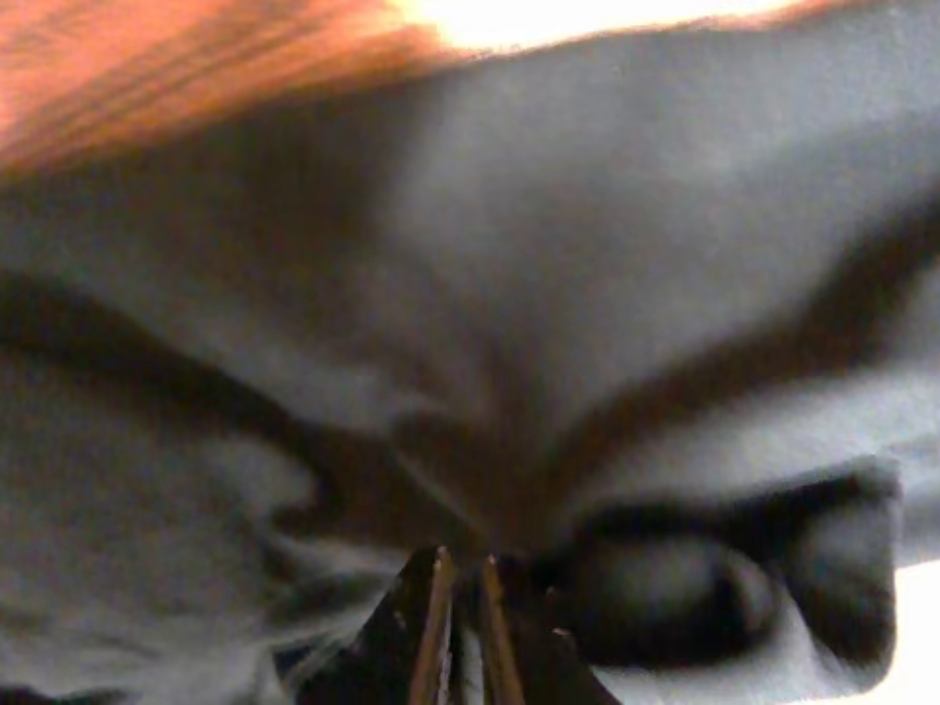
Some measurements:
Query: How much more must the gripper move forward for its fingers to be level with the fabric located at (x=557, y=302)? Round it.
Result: 3 centimetres
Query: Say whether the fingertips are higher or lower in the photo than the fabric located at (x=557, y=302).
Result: lower
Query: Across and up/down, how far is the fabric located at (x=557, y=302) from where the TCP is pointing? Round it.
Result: right 2 centimetres, up 3 centimetres
